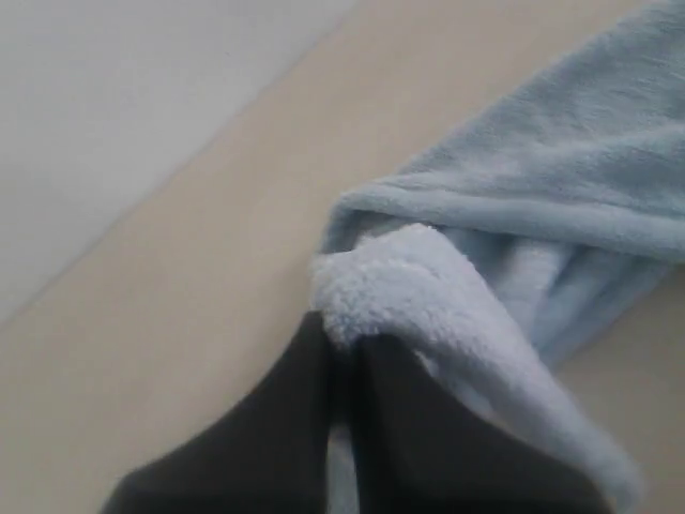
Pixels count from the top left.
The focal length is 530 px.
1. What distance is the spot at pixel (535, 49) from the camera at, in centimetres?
36.9 centimetres.
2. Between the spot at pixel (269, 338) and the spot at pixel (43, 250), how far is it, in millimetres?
263 millimetres.
